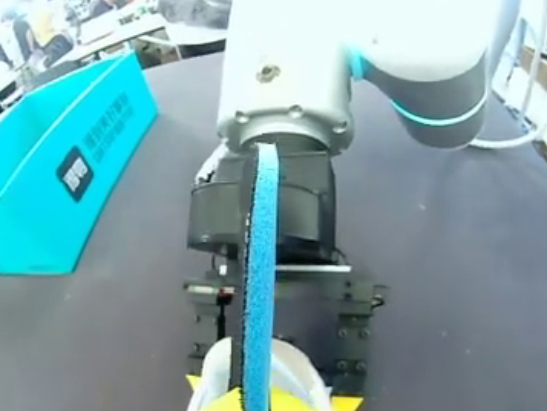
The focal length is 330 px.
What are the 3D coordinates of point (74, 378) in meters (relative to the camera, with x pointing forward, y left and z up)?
(0.239, 0.196, -0.160)

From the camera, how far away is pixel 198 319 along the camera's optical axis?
208 millimetres

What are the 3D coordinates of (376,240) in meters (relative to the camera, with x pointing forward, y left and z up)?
(0.308, -0.101, -0.032)

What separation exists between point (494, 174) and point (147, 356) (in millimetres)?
453

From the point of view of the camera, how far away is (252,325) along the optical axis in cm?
8.3

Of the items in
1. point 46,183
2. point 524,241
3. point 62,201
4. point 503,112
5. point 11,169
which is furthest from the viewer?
point 11,169

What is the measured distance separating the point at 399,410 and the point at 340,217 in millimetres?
197

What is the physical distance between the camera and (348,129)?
20.7cm

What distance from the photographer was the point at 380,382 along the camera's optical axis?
0.212m

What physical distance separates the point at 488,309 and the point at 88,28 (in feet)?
8.718

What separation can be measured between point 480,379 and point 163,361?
0.901 ft

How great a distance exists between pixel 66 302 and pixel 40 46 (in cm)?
333.2

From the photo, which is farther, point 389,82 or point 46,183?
point 46,183

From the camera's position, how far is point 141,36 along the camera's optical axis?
5.127 ft

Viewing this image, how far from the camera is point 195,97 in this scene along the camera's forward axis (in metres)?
0.596

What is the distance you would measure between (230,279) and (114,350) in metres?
0.154

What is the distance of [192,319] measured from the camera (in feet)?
0.896

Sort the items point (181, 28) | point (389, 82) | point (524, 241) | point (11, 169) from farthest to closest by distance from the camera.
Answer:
point (181, 28), point (11, 169), point (524, 241), point (389, 82)

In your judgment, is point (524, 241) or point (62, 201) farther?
point (62, 201)

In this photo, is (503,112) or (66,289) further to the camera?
(503,112)

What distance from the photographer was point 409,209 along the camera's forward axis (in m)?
0.329

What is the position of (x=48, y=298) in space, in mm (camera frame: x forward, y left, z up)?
(312, 274, -101)

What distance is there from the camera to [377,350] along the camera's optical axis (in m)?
0.232
